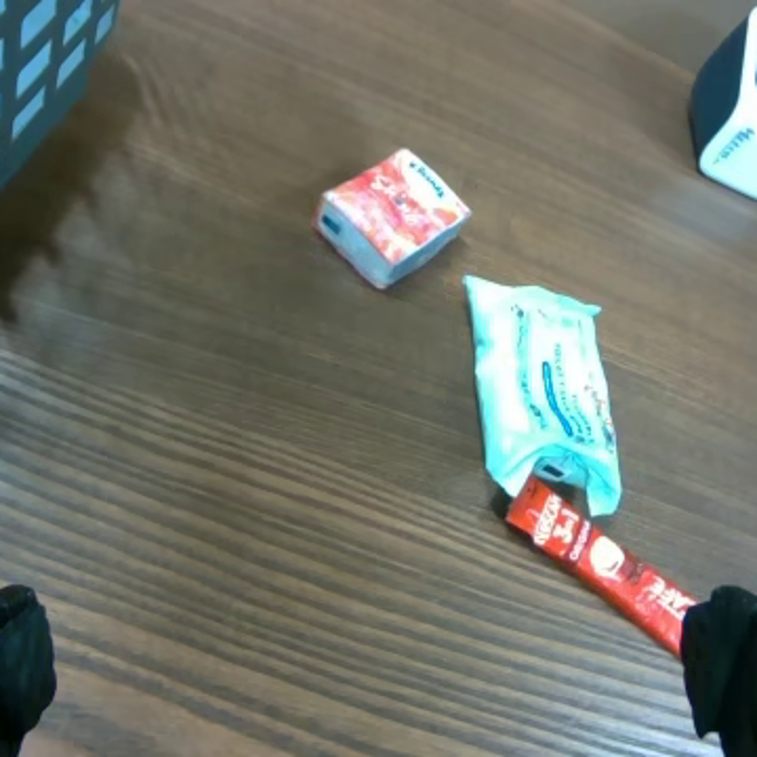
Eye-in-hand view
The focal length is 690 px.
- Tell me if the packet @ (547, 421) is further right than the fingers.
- yes
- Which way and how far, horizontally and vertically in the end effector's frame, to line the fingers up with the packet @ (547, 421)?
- right: 0.078 meters and down: 0.082 meters
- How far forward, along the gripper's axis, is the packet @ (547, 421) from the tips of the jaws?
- 0.202 meters
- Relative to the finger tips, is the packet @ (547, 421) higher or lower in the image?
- higher
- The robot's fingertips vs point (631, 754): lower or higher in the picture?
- higher
